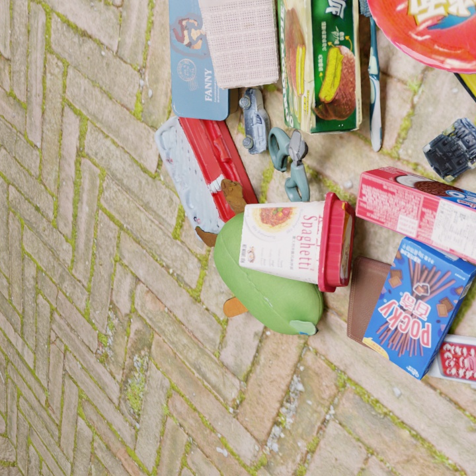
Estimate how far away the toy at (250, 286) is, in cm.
86.1
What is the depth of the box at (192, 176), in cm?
94.6
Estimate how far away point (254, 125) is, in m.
0.815
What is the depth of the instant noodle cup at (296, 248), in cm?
74.1
